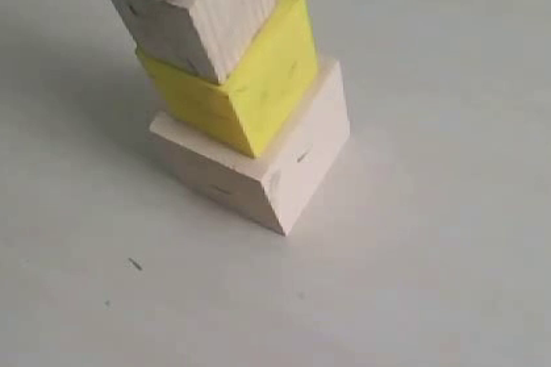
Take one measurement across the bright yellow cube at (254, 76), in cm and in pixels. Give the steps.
Physical size ~ 8.2 cm
Endpoints: (172, 114), (315, 50)
Size in pixels = sqrt((315 - 172)**2 + (114 - 50)**2) = 157 px
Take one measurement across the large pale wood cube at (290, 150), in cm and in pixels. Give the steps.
Physical size ~ 10.8 cm
Endpoints: (189, 185), (349, 130)
Size in pixels = sqrt((349 - 189)**2 + (185 - 130)**2) = 169 px
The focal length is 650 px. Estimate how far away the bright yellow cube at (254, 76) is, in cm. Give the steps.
Distance = focal length * physical size / size in pixels = 650 * 8.2 / 157 = 33.9 cm
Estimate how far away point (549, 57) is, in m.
0.402
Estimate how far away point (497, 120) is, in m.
0.399
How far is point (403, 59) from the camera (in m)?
0.433
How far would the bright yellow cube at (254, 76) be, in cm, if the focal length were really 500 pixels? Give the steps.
Distance = focal length * physical size / size in pixels = 500 * 8.2 / 157 = 26.1 cm
